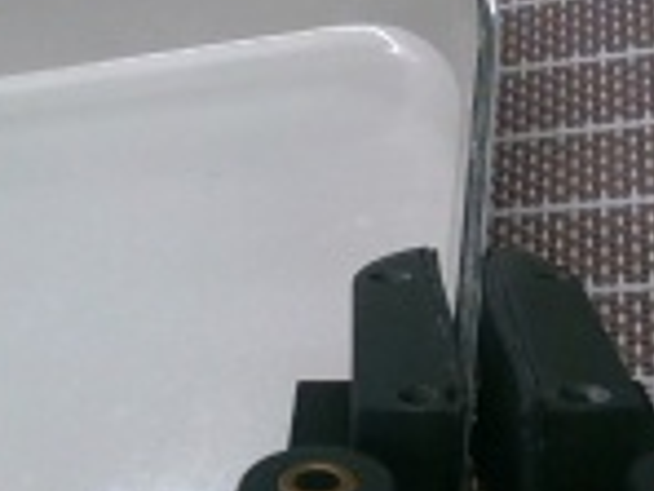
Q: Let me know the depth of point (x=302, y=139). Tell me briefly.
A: Looking through the camera, point (x=302, y=139) is about 144mm away.
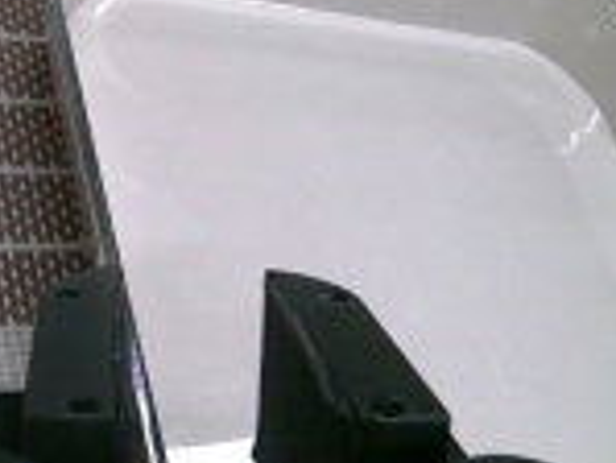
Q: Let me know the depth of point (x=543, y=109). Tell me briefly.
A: Looking through the camera, point (x=543, y=109) is about 219mm away.
